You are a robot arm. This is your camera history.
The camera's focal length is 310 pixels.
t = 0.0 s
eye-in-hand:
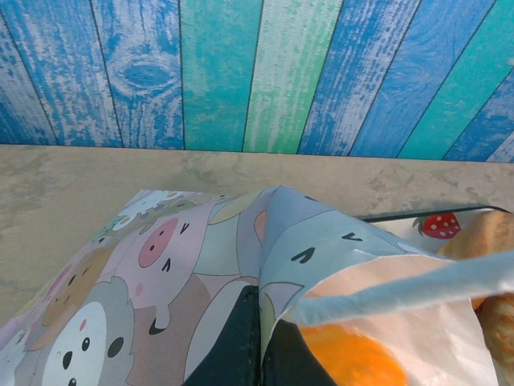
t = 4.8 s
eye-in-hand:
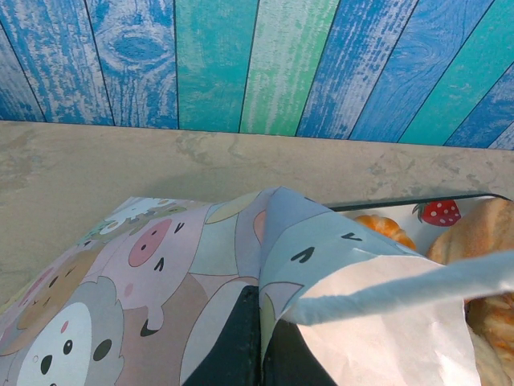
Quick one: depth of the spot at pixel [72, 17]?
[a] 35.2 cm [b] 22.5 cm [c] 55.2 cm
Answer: [a] 35.2 cm
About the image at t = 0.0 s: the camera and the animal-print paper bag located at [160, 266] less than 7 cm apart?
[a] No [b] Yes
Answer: [a] No
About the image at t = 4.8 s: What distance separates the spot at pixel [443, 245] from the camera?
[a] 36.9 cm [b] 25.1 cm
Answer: [a] 36.9 cm
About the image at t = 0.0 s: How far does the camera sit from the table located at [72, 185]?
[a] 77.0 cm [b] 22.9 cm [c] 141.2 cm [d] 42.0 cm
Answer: [d] 42.0 cm
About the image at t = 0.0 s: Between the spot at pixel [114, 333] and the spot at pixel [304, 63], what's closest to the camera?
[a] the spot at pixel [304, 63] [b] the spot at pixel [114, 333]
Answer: [b] the spot at pixel [114, 333]
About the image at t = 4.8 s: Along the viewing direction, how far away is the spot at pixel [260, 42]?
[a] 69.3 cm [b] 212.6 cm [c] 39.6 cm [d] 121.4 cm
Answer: [c] 39.6 cm
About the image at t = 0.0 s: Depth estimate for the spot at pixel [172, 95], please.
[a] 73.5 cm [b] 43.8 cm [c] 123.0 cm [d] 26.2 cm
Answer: [b] 43.8 cm
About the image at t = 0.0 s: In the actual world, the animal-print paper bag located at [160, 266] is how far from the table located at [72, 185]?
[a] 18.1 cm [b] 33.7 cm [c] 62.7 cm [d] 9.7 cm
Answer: [b] 33.7 cm
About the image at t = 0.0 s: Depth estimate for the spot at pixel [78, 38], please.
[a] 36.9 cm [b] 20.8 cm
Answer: [a] 36.9 cm
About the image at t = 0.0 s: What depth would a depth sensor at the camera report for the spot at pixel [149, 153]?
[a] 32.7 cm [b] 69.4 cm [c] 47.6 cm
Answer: [c] 47.6 cm
